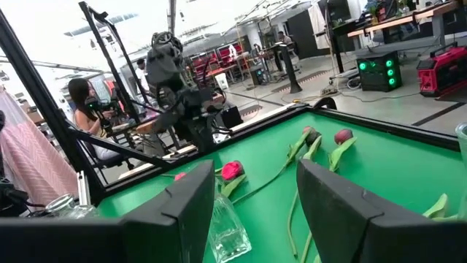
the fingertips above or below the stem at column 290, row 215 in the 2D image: Above.
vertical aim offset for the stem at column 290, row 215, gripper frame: Down 7.8 inches.
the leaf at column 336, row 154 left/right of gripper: Right.
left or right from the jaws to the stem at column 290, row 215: Right.
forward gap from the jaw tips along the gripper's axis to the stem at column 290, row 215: 8.0 inches.
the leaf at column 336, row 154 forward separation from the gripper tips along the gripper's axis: 12.4 inches.
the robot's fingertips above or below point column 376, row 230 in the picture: Above.
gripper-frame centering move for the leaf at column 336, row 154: Right 7.5 inches, down 5.8 inches.
